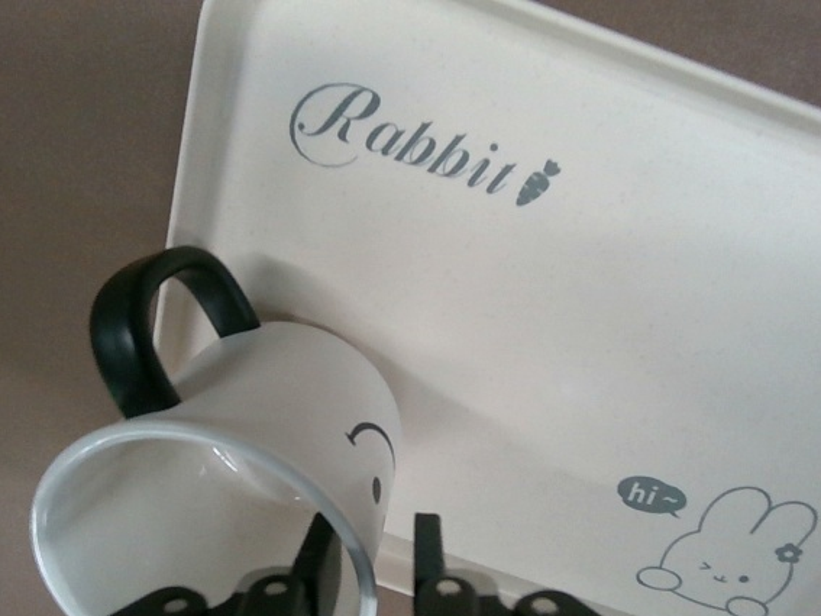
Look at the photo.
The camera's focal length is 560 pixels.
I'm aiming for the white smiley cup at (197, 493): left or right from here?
I'd say left.
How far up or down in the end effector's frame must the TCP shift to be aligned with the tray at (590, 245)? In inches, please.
In the end effector's frame, the vertical correction needed to align with the tray at (590, 245) is 3.8 in up.
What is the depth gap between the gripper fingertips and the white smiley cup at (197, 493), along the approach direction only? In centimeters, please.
Roughly 3.7 cm ahead of the tips.
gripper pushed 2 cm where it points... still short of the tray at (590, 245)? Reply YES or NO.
YES.
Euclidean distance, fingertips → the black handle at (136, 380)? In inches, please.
That's about 3.3 in.
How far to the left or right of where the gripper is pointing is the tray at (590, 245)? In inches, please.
2.8 in to the right to line up with the tray at (590, 245).
